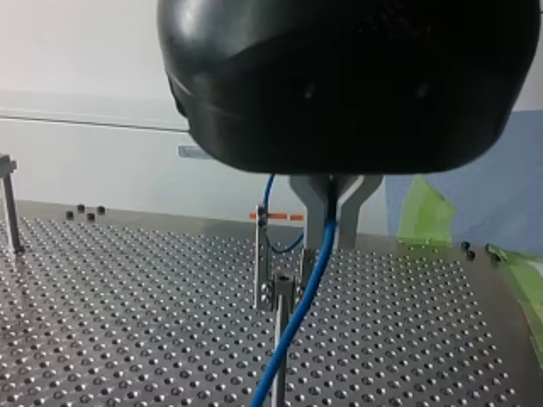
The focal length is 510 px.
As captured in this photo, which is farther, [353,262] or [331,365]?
[353,262]

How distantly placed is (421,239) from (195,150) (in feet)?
2.086

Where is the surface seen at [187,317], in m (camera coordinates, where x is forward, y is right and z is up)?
(0.477, -0.078, -0.106)

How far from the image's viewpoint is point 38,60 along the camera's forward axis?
1421 millimetres

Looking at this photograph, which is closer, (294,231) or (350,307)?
(350,307)

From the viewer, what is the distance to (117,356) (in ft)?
1.369

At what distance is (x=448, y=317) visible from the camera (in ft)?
1.614

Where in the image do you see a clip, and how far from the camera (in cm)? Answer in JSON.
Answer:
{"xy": [262, 262], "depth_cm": 28.4}

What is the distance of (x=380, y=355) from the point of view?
1.409ft

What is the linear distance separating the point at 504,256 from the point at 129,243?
464 millimetres

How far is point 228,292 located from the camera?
524mm

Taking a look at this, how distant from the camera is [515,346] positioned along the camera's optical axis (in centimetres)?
45.0

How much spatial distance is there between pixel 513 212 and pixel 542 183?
0.098 metres

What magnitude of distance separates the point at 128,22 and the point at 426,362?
120.5 centimetres

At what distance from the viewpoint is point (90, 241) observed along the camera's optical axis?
636mm

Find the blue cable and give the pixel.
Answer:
(297, 312)

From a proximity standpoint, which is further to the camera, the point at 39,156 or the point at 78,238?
the point at 39,156

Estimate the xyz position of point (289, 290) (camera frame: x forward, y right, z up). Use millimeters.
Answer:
(289, 10, -49)

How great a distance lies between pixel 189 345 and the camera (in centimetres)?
43.6
